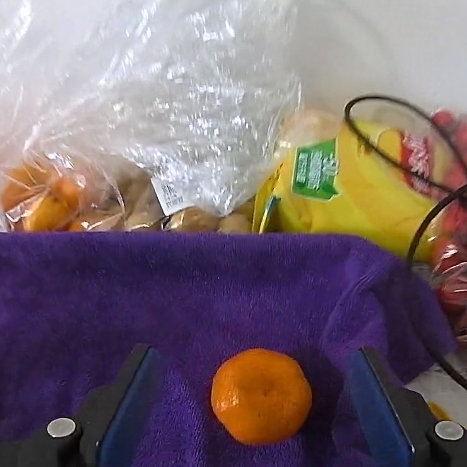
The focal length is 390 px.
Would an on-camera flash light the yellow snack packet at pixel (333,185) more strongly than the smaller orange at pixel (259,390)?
No
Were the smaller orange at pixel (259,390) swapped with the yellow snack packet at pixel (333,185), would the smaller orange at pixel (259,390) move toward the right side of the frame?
Yes
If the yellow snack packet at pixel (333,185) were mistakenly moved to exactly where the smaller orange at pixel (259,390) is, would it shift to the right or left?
Left
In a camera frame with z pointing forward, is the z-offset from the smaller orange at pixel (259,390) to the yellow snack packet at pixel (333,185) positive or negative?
Positive
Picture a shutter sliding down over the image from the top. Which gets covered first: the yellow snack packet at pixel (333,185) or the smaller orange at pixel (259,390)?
The yellow snack packet
